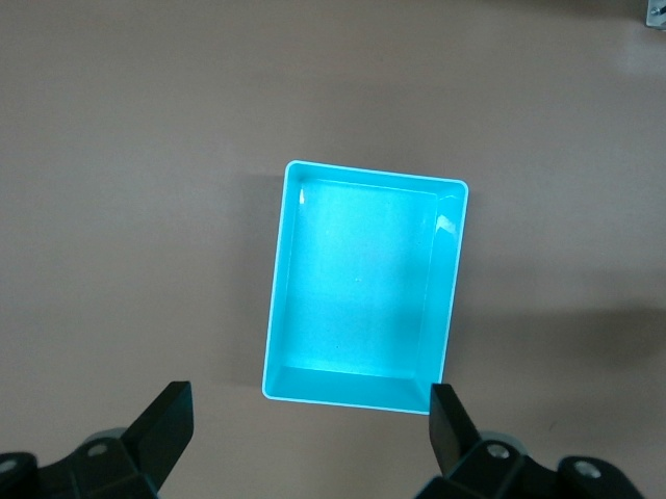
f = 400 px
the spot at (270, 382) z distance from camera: 56.7 cm
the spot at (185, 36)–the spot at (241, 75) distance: 10.0 cm
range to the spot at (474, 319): 64.9 cm
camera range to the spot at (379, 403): 56.2 cm
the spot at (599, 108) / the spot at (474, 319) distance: 38.7 cm
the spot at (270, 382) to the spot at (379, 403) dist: 15.6 cm
